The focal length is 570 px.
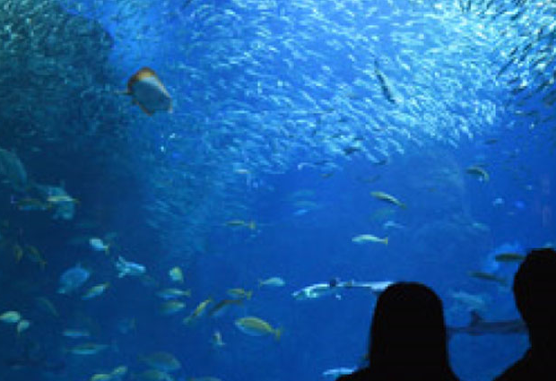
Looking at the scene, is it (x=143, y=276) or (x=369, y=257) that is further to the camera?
(x=369, y=257)

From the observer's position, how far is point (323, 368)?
21.2 meters

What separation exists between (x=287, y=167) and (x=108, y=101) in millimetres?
10669

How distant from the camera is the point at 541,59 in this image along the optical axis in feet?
36.8

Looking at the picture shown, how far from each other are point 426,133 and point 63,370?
546 inches

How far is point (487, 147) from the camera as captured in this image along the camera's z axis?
87.5ft

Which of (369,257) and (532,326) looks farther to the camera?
(369,257)

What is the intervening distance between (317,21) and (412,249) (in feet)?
30.3

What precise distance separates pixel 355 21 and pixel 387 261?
943cm

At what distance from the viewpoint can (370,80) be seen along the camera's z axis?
1859 cm

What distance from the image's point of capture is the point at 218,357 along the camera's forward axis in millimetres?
21086

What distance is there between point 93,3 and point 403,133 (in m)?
11.7

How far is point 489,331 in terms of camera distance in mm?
6688

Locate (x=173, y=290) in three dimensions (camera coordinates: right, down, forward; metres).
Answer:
(-1.91, 1.83, 10.80)

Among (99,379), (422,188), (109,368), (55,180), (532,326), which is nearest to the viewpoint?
(532,326)

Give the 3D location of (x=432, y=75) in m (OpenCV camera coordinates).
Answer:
(4.81, -3.56, 17.25)

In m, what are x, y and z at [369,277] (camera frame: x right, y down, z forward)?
(3.51, 3.29, 21.77)

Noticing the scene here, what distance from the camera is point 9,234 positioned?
527 inches

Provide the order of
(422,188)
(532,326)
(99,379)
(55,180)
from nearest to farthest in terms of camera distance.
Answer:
(532,326) → (99,379) → (55,180) → (422,188)

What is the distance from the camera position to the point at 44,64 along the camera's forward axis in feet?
40.5

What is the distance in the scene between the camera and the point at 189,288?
71.6 feet

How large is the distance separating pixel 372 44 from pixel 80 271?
1075 centimetres
